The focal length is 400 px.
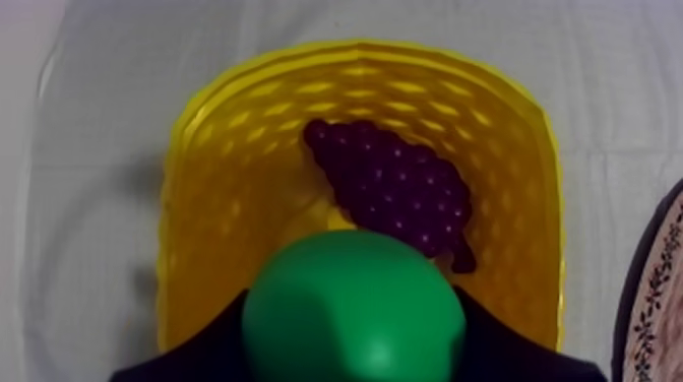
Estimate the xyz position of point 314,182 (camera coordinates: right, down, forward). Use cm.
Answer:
(-1.9, -0.9, 28.5)

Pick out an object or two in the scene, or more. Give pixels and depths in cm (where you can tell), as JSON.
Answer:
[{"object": "pear", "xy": [354, 302]}, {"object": "yellow basket", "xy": [203, 203], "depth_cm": 20.7}]

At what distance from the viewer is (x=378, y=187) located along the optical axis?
0.811 ft

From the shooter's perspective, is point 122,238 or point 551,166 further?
point 122,238

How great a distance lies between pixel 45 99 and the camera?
0.328 metres

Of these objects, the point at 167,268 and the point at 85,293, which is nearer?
the point at 167,268

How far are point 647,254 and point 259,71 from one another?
0.335 meters

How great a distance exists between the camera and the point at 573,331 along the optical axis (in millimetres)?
261

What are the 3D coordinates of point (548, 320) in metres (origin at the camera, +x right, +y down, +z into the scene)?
(0.103, 0.063, 0.169)

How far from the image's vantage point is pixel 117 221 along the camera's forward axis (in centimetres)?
30.1

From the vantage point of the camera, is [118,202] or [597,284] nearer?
[597,284]

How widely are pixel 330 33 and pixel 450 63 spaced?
14.5 centimetres

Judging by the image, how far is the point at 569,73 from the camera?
289 mm

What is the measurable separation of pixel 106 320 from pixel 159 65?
23.5 centimetres

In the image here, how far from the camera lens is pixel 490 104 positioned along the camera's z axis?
20.3 centimetres

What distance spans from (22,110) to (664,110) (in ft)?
2.156

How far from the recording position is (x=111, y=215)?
30.3 cm

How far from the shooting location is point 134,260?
295 millimetres
